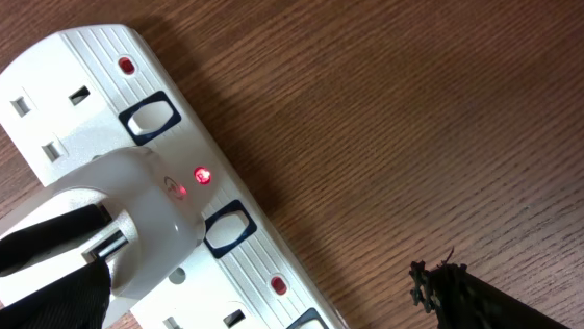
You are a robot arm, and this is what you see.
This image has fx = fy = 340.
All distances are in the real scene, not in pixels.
point-to-point distance point x=518, y=23–point x=482, y=247: 100 mm.
depth at point x=482, y=247: 157 mm.
point x=461, y=4-point x=81, y=46 closer to camera: Point x=81, y=46.
